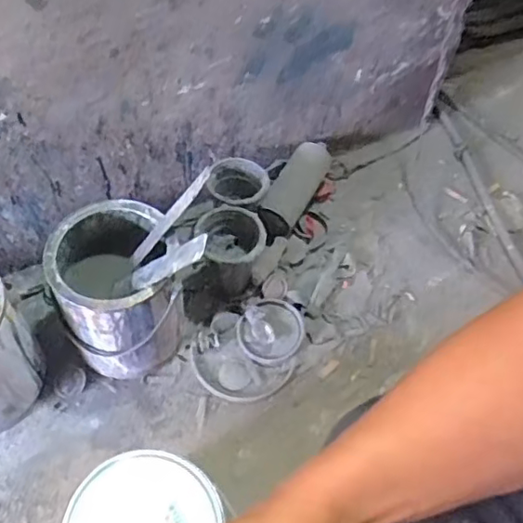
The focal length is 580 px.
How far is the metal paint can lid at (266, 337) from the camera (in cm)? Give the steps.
Endpoints: (236, 332), (305, 332)
True size ≈ 10.1 cm
Size in pixels = 305 - 236 = 69 px
Depth = focal length · true size / size in pixels = 580 · 10.1 / 69 = 84.9 cm
